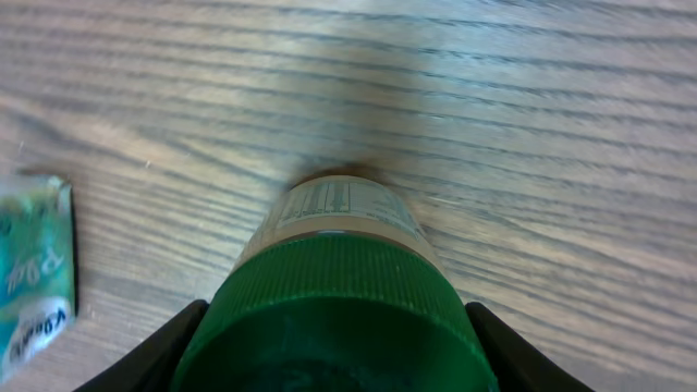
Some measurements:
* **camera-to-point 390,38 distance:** 0.13 meters.
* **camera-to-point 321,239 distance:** 0.08 meters.
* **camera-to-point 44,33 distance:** 0.14 meters.
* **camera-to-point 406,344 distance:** 0.06 meters.
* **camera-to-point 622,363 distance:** 0.15 meters.
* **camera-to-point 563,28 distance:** 0.12 meters.
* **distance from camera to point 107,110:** 0.14 meters.
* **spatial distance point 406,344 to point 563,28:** 0.12 meters.
